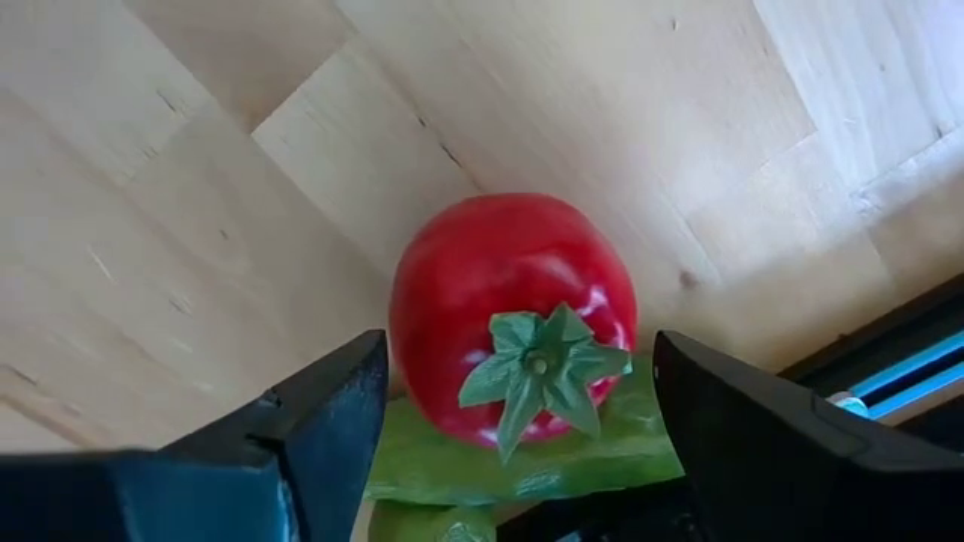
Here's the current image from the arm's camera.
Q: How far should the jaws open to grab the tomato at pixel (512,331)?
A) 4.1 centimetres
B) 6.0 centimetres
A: B
